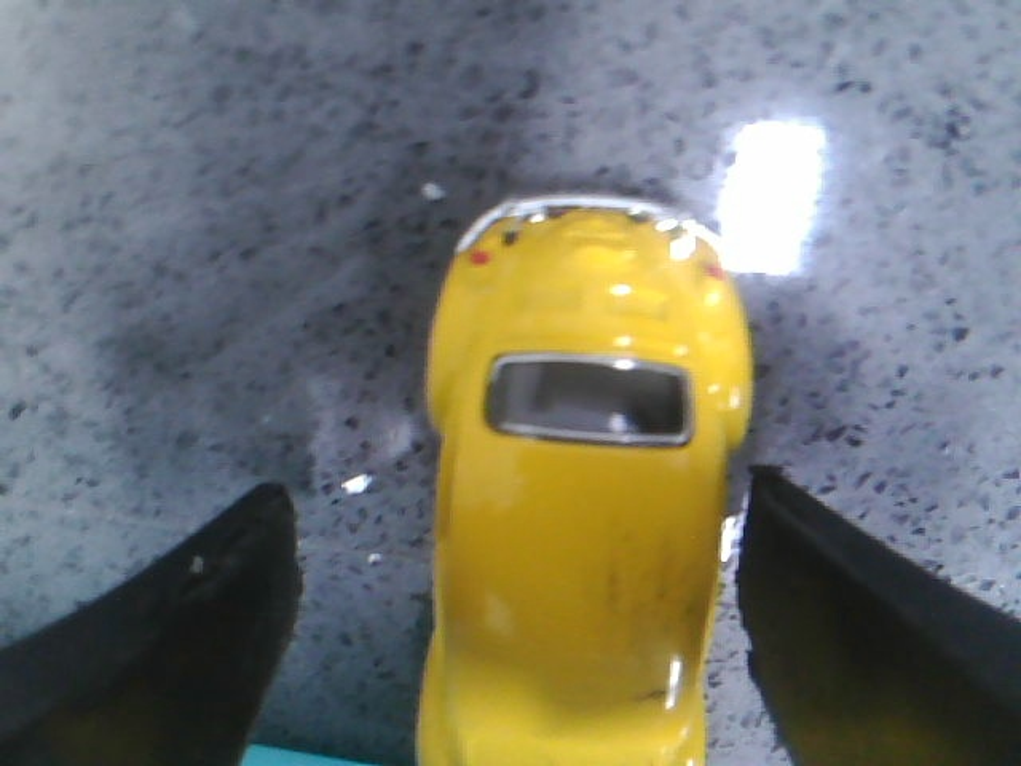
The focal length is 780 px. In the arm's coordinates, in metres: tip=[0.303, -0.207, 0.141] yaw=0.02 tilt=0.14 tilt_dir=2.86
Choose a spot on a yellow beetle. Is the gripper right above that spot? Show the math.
Yellow beetle: pixel (591, 371)
Where the gripper would land: (509, 574)
Gap right in the picture: about 0.010 m
Gap up in the picture: about 0.036 m
Picture right, in the arm's axes = (cos(yaw), sin(yaw)) = (cos(0.02), sin(0.02)) = (1.000, 0.020)
Picture up, in the arm's axes = (-sin(yaw), cos(yaw)) = (-0.020, 1.000)
Move = gap right * picture right + gap up * picture up = 0.010 * (1.000, 0.020) + 0.036 * (-0.020, 1.000) = (0.009, 0.036) m
New position = tip + move = (0.303, -0.207) + (0.009, 0.036) = (0.312, -0.171) m
Distance to move = sqrt(0.009^2 + 0.036^2) = 0.037 m
Lined up (within 0.02 m)? 0.037 >= 0.02, so no
